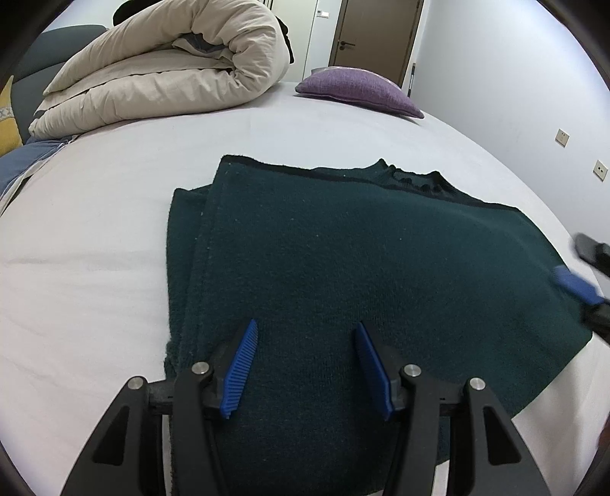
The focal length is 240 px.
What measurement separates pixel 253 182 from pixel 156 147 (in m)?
0.223

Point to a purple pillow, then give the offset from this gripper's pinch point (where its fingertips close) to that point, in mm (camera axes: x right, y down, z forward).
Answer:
(358, 89), offset (166, -593, 456)

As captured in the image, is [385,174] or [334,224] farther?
[385,174]

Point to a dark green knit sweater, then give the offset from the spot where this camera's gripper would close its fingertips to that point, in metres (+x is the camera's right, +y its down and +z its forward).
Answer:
[361, 267], offset (0.035, -0.032, 0.015)

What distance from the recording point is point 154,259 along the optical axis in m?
0.140

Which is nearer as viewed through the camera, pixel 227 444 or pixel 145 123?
pixel 227 444

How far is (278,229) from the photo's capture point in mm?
157

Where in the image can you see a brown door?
(377, 34)

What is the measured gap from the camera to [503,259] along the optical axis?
0.594 ft

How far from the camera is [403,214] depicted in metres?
0.190

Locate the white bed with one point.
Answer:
[95, 229]

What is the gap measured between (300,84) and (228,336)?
793 mm

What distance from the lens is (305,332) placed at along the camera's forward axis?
0.385 feet

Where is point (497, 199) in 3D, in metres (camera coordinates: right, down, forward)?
(0.354, -0.118, 0.314)

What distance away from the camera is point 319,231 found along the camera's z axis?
0.530ft

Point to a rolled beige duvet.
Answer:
[172,72]

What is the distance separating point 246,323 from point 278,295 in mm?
27

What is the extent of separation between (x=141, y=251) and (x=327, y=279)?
137 mm

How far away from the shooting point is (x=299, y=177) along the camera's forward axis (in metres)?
0.207

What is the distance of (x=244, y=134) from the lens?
31.3cm

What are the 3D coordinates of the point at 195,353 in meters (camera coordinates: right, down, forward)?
(-0.054, 0.044, 0.098)

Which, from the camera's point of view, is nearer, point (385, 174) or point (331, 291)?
point (331, 291)
